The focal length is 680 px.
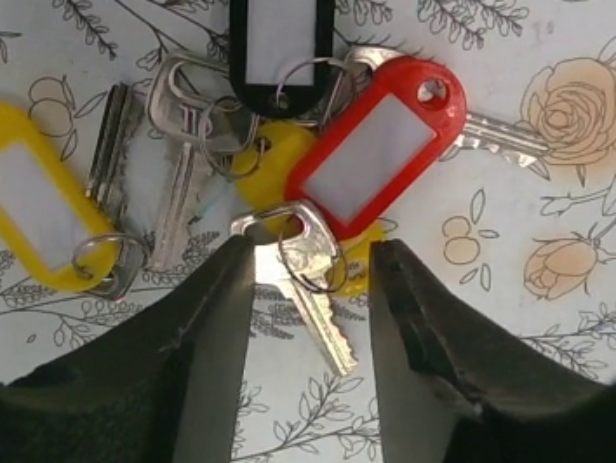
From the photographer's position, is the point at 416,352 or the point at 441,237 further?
the point at 441,237

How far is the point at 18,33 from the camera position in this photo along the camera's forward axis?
0.140 metres

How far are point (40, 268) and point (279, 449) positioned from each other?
8.0 centimetres

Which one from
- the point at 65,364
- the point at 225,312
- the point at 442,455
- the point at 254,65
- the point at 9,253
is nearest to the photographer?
the point at 442,455

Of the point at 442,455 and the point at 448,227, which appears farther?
the point at 448,227

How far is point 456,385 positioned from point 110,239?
100 mm

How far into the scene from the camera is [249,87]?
0.463 feet

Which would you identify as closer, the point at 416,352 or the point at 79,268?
the point at 416,352

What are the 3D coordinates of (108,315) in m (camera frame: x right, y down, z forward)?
(-0.049, 0.020, 0.169)

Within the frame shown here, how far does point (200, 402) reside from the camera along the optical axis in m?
0.082

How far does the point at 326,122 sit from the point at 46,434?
113 mm

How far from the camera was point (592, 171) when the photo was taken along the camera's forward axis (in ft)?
0.523

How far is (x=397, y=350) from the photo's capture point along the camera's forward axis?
0.091 m

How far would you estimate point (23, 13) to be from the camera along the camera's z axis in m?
0.139

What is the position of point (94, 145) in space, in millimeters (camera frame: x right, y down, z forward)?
(-48, -19, 151)

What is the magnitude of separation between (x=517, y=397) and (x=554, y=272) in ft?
0.359

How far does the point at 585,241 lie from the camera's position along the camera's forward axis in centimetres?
16.7

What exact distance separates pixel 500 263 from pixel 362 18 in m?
0.070

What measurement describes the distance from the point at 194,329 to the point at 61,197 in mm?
74

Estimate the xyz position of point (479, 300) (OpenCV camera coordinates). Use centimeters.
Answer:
(4.3, 1.7, 17.3)

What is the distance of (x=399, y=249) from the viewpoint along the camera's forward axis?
135mm

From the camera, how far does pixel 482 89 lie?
15.0cm

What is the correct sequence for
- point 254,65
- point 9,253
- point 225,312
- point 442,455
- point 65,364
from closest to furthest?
1. point 442,455
2. point 65,364
3. point 225,312
4. point 254,65
5. point 9,253
